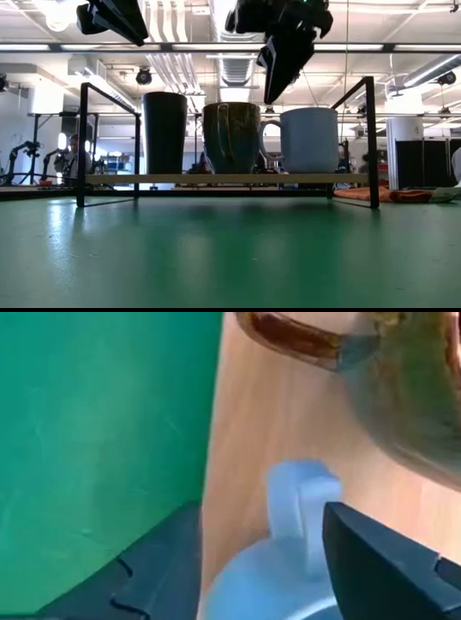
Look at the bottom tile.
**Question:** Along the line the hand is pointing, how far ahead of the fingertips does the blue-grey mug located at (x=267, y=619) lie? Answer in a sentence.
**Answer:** Depth-wise, along the approach, the blue-grey mug located at (x=267, y=619) lies in front of the fingers by 1.0 cm.

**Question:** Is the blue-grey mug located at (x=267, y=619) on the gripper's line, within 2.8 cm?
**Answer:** no

